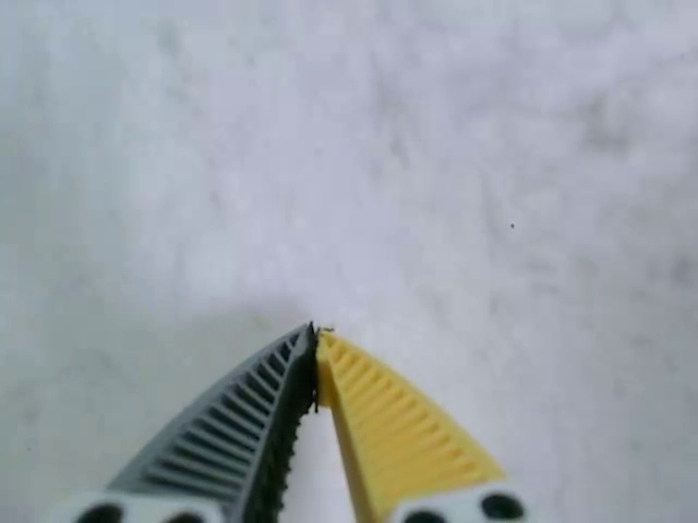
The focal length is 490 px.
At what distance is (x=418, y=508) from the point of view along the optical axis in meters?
0.076

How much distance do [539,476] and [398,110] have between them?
0.113m

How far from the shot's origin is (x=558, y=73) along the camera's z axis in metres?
0.151

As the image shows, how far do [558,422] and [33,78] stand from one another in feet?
0.630

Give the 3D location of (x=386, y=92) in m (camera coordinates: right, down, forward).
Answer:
(0.011, -0.052, 0.153)

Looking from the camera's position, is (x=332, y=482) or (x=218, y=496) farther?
(x=332, y=482)

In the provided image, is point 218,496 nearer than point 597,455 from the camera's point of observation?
Yes

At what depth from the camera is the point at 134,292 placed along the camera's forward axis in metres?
0.147

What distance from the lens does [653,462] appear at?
134mm

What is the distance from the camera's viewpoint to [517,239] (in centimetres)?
14.5

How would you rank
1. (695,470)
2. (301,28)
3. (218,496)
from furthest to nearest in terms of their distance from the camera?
(301,28) → (695,470) → (218,496)

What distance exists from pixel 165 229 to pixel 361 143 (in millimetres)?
65

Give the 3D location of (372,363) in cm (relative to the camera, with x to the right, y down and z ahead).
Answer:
(0.5, 2.4, 11.4)

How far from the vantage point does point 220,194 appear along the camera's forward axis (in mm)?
150

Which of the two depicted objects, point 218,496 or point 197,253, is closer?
point 218,496

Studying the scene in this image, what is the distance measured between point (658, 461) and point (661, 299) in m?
0.045

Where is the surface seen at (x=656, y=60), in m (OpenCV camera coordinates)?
(0.093, -0.061, 0.150)

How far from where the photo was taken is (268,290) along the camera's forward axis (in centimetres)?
14.5

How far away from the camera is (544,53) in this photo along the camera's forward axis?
152mm

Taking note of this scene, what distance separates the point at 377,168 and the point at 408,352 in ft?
0.183

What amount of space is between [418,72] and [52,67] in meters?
0.118

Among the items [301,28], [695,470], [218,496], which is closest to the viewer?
[218,496]

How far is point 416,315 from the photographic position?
0.467 feet
